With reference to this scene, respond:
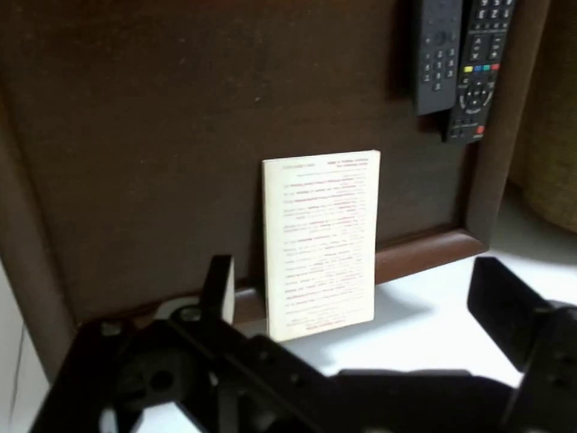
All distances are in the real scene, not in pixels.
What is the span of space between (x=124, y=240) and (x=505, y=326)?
327 millimetres

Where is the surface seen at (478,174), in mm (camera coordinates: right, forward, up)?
(214, 510, 47)

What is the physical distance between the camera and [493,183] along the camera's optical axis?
0.505 meters

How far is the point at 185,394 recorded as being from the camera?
0.115 m

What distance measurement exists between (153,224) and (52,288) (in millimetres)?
97

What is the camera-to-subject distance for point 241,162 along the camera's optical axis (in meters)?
0.399

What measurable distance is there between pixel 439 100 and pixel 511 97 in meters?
0.088

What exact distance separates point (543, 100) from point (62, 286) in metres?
0.638

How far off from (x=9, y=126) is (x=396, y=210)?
0.379 meters

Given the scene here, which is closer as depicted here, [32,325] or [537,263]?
[32,325]

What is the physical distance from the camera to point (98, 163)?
349 millimetres

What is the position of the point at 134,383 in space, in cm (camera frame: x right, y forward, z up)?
(-3.9, 10.8, -4.2)

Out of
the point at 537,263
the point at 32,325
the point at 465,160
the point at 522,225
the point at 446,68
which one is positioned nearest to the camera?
the point at 32,325

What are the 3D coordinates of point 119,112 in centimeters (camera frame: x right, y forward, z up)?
(-13.2, 33.9, 8.1)

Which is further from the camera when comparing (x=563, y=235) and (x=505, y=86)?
(x=563, y=235)

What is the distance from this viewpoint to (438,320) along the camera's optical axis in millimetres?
606

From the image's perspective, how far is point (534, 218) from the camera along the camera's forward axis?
0.783 m

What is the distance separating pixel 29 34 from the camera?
0.293m

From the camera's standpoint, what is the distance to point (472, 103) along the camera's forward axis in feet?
1.455

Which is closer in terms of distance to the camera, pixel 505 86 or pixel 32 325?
pixel 32 325

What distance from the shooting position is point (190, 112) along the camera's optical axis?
0.361 m

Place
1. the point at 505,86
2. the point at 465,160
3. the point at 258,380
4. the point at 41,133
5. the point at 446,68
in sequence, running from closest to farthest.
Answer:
the point at 258,380, the point at 41,133, the point at 446,68, the point at 505,86, the point at 465,160

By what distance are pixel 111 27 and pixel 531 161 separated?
0.616 metres
